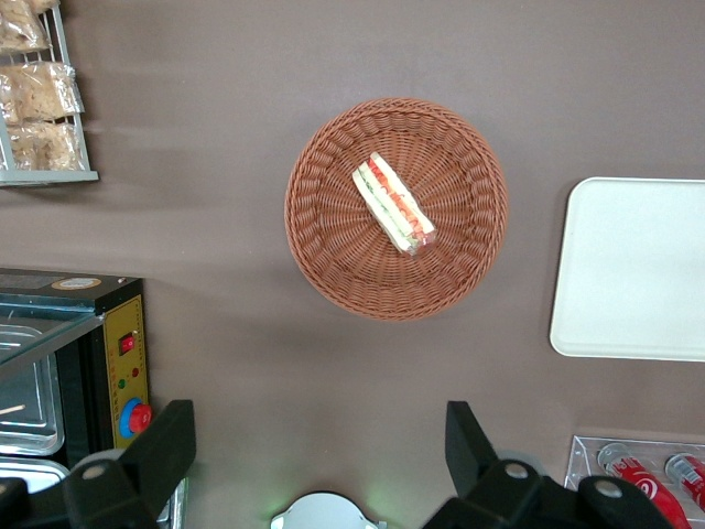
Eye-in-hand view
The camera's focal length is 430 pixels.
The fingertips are 0.475 m off the table.
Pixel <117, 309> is 0.078 m above the table.
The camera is 0.621 m above the table.
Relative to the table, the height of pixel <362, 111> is 0.055 m.
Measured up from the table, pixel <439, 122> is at 0.050 m.
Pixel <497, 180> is 0.056 m above the table.
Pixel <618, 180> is 0.000 m above the table.
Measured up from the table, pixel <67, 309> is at 0.124 m.
